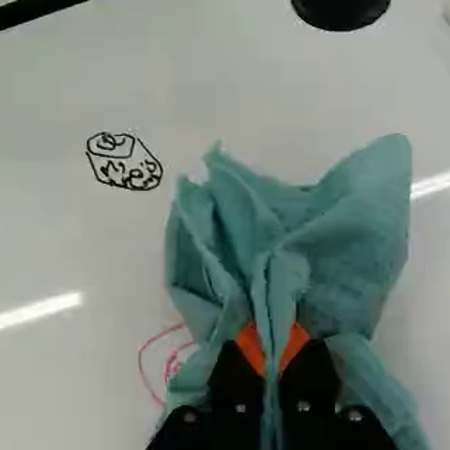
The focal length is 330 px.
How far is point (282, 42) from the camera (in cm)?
29.1
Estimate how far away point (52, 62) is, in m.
0.303
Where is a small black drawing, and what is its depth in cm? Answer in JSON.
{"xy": [121, 159], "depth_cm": 26.9}
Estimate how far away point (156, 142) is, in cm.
27.1
